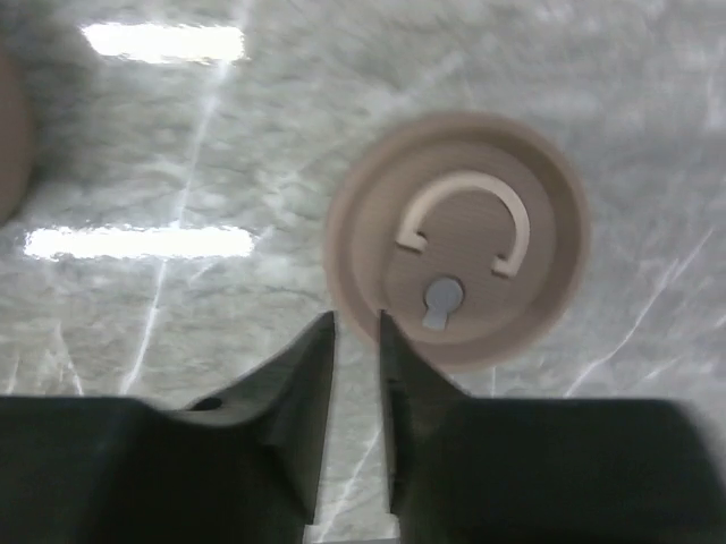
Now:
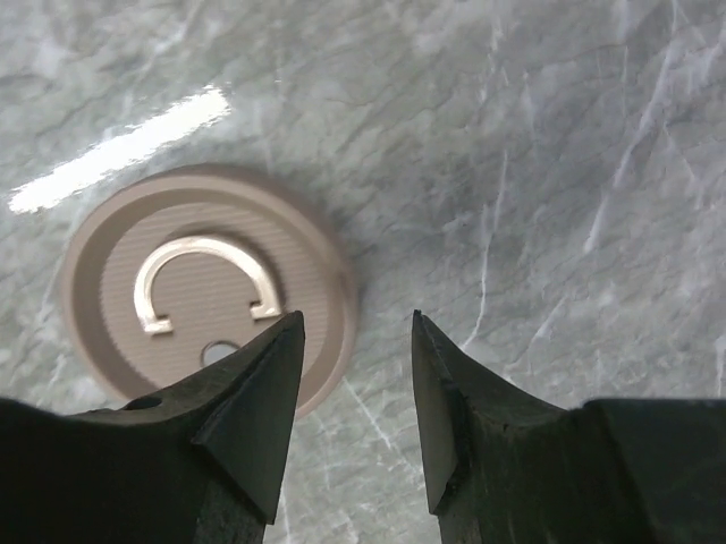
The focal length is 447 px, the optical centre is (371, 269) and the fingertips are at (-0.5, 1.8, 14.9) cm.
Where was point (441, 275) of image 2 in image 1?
[616, 299]
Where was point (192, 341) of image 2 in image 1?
[430, 266]
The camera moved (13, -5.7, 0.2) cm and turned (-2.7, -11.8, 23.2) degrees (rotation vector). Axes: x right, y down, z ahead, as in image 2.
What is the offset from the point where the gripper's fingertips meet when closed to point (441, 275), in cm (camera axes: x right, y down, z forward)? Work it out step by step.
Same point in image 1: (616, 299)
Lens distortion: small
Corrected for the turn = (616, 299) rotated by (2.7, 11.8, -23.2) degrees = (737, 147)
Parallax in x = 737 - 441 = 296 px
Pixels from centre = 737 - 371 = 366 px
Depth = (focal length * move right - pixels from centre * move ahead) / parallax = (447 * 13 - 366 * 0.2) / 296 = (5811 - 73.2) / 296 = 5737.8 / 296 = 19.4 cm
Right of the camera = (x - centre x) * depth / focal length = (441 - 371) * 19.4 / 447 = 3.0 cm
Down from the camera = (y - centre y) * depth / focal length = (275 - 269) * 19.4 / 447 = 0.3 cm
From the fingertips = (right, down, depth) - fingertips = (3.0, 0.3, 19.4) - (-0.5, 1.8, 14.9) = (3.5, -1.5, 4.5) cm
If I closed now, would that point be between the fingertips? no
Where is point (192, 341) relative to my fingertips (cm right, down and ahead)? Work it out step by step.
Same point in image 1: (430, 266)
Lens distortion: small
Corrected for the turn = (430, 266) rotated by (2.7, 11.8, -23.2) degrees = (515, 201)
Parallax in x = 515 - 192 = 323 px
Pixels from centre = 515 - 371 = 144 px
Depth = (focal length * move right - pixels from centre * move ahead) / parallax = (447 * 13 - 144 * 0.2) / 323 = (5811 - 28.8) / 323 = 5782.2 / 323 = 17.9 cm
Right of the camera = (x - centre x) * depth / focal length = (192 - 371) * 17.9 / 447 = -7.2 cm
Down from the camera = (y - centre y) * depth / focal length = (341 - 269) * 17.9 / 447 = 2.9 cm
From the fingertips = (right, down, depth) - fingertips = (-7.2, 2.9, 17.9) - (-0.5, 1.8, 14.9) = (-6.7, 1.1, 3.0) cm
If I closed now, would that point be between the fingertips? no
